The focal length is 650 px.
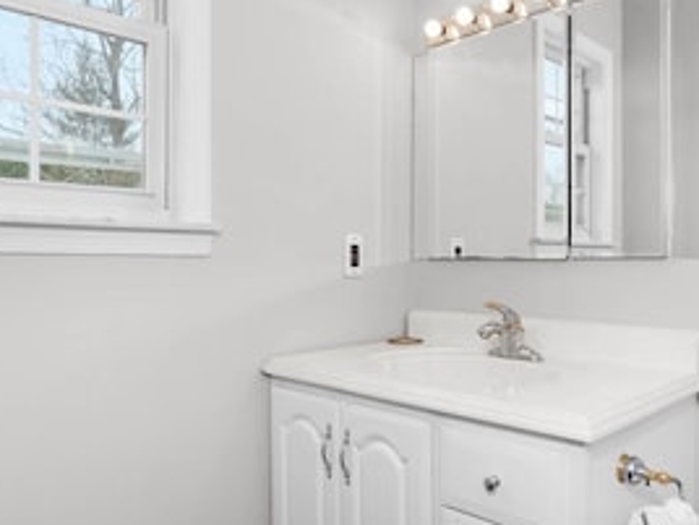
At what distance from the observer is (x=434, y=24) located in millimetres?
2067

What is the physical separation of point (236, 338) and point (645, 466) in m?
1.09

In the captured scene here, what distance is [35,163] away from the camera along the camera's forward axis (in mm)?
1630

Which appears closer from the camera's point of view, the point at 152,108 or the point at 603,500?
the point at 603,500

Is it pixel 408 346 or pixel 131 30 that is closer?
pixel 131 30

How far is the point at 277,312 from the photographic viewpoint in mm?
1928

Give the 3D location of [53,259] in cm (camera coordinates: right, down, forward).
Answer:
(-61, -1, 158)

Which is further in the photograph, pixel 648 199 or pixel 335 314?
pixel 335 314

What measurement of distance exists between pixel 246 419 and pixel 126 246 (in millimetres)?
566

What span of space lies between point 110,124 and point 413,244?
96 centimetres

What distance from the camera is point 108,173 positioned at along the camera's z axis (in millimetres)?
1739

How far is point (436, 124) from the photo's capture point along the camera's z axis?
83.8 inches

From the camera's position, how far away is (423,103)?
218 cm

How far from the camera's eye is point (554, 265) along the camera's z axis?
178 cm

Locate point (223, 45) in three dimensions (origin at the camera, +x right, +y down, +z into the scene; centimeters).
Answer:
(-30, -57, 180)

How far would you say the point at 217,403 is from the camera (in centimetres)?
183

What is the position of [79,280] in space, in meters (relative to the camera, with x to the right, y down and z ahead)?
(-0.57, 0.03, 1.62)

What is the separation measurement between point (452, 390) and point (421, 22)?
4.60 ft

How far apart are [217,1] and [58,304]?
842mm

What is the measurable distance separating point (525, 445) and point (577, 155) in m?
0.85

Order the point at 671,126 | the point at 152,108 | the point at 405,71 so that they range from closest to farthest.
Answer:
the point at 671,126 → the point at 152,108 → the point at 405,71

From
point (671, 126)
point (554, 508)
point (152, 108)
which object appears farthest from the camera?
point (152, 108)

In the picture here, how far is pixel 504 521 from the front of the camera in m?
1.25
